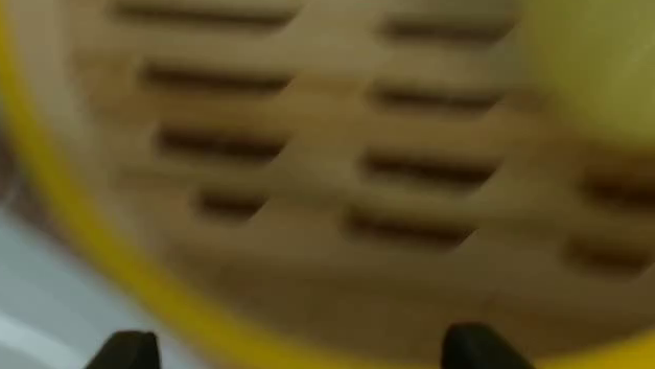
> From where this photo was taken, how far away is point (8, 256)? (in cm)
~25.6cm
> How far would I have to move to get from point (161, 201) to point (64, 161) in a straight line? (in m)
~0.030m
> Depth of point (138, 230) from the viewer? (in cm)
~22.1cm
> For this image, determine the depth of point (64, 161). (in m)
~0.210m
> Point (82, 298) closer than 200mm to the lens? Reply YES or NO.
NO
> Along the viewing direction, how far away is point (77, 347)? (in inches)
~9.9in
